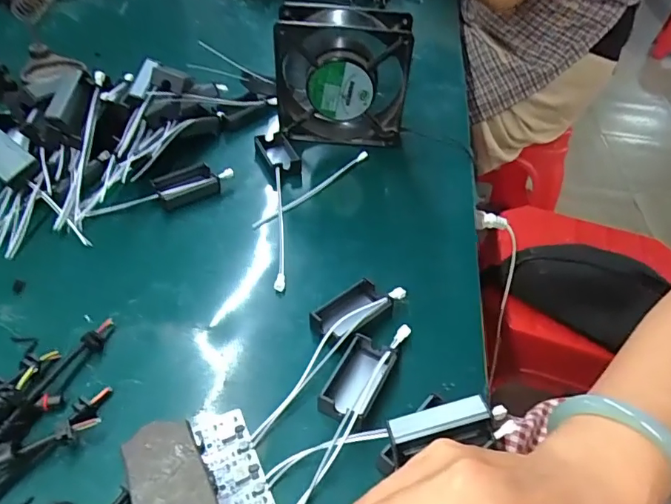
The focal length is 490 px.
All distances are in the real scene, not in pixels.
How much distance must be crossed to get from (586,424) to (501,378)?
0.47 metres

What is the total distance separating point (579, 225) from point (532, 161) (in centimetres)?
32.7

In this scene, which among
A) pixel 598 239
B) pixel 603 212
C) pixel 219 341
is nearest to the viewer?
pixel 219 341

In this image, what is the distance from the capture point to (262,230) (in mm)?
398

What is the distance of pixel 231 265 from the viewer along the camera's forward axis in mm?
375

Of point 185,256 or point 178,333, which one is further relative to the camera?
point 185,256

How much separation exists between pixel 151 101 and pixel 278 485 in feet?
1.09

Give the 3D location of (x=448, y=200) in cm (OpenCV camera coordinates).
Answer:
(10.3, -4.7, 44.8)

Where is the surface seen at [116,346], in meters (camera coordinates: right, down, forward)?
(-0.140, 0.060, 0.313)

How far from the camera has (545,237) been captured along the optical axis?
78.4 cm

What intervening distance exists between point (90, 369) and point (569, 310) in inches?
21.05

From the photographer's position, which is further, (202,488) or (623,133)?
(623,133)

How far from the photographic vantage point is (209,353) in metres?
0.31

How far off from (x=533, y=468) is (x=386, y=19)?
1.204ft

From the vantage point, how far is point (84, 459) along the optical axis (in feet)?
0.87

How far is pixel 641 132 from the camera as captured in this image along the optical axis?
2093mm

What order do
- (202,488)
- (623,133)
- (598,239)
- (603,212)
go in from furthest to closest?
(623,133) > (603,212) > (598,239) > (202,488)

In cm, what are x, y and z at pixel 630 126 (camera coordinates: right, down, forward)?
(127.2, -54.1, 211.0)

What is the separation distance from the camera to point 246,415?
0.927ft

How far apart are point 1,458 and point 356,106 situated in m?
0.37

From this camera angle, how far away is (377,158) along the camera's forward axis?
1.590ft

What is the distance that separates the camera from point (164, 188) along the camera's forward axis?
41.7cm

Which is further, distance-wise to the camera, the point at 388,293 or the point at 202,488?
the point at 388,293
